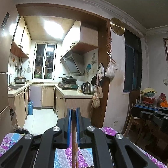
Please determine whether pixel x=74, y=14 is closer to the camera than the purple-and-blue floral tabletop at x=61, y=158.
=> No
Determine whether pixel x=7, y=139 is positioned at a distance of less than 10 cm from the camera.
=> No
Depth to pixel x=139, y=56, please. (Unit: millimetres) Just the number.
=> 1834
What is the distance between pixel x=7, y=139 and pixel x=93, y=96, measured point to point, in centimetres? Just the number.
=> 139.3
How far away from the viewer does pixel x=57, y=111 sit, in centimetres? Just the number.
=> 210.6
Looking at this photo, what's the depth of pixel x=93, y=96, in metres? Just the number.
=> 1.560
